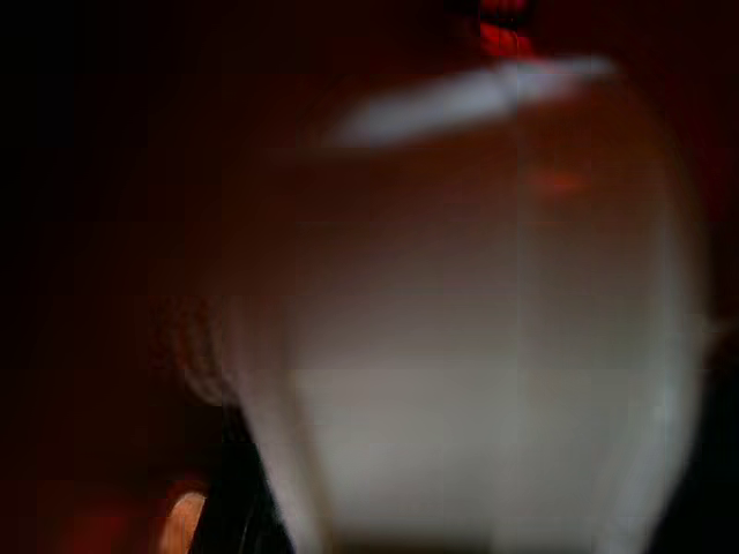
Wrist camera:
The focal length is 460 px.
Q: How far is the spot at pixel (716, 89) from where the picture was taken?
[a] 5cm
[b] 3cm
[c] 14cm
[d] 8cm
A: c
